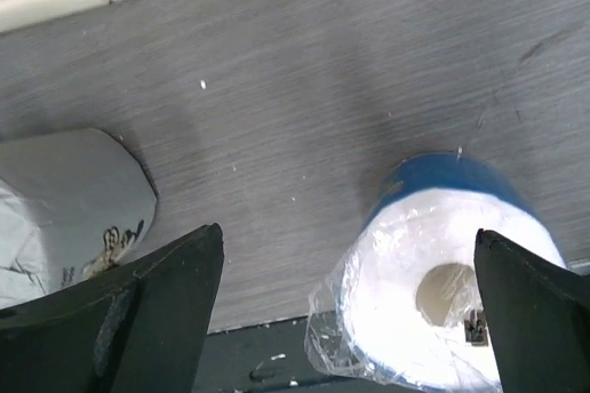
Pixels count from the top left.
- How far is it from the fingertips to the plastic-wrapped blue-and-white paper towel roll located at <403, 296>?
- 7.9cm.
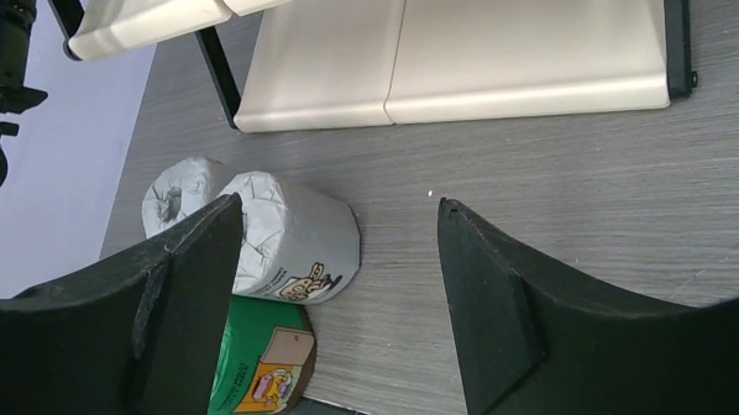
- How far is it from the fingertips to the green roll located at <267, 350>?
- 29.7cm.
